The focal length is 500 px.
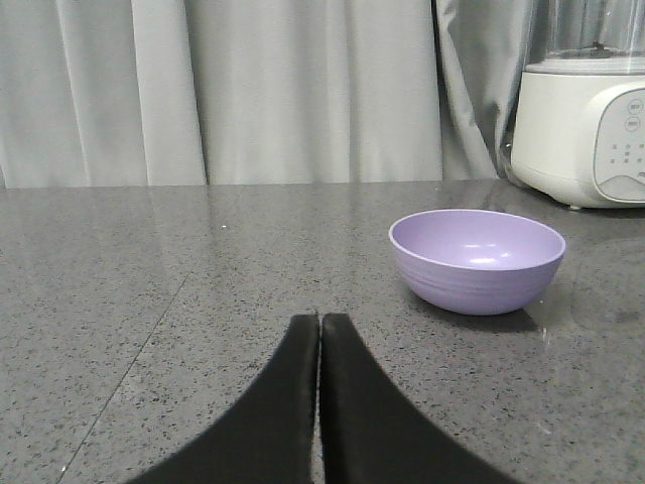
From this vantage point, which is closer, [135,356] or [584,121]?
[135,356]

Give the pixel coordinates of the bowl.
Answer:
[476, 260]

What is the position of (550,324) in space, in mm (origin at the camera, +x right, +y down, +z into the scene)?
(172, 74, 378)

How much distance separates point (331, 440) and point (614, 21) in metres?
0.756

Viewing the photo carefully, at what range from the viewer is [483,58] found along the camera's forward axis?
77.2cm

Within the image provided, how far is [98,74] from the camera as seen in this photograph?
75.4 cm

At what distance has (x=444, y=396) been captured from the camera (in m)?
0.302

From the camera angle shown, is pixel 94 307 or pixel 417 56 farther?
pixel 417 56

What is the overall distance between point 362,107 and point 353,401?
2.419 ft

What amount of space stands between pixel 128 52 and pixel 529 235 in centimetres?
63.0

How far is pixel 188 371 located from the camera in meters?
0.332

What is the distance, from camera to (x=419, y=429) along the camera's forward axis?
7.2 centimetres

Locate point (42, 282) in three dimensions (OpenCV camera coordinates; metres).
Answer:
(-0.261, 0.053, 0.471)

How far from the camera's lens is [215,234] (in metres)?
0.583

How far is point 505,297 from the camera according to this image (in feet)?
1.163

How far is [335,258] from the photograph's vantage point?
1.665 feet

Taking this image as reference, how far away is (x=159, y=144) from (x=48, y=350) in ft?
1.567

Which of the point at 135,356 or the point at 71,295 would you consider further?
the point at 71,295
